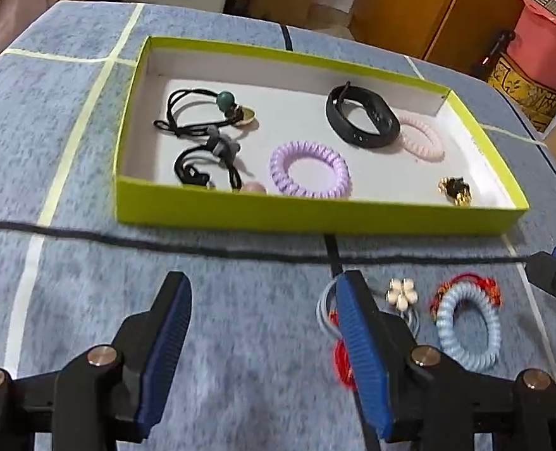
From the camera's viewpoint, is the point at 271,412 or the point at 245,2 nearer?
the point at 271,412

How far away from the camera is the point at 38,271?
15.7 cm

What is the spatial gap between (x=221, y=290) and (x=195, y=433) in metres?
0.07

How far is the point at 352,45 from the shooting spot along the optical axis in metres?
0.39

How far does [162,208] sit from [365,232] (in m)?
0.12

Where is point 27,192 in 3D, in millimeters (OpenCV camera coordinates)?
(-136, -14, 179)

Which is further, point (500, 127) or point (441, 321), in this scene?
point (500, 127)

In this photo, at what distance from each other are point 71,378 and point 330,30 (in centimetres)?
185.7

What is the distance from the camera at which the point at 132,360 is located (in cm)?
7.8

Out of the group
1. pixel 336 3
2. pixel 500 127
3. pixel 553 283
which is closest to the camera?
pixel 553 283

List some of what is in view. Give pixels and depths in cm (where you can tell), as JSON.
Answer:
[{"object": "gold clip", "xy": [455, 189], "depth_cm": 26.2}, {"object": "worktop", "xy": [205, 315], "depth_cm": 17.3}, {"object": "blue coil tie", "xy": [467, 324]}, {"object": "green tray", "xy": [312, 217], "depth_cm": 20.4}, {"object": "black band", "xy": [363, 116]}]

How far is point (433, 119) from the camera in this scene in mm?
345

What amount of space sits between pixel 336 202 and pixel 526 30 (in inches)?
43.36

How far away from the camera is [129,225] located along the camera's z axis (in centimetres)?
18.9

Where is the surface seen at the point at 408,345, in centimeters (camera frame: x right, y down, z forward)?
(3.1, 3.0, 8.8)

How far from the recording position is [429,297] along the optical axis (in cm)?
21.4

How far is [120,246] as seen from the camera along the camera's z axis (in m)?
0.18

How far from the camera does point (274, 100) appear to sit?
0.946ft
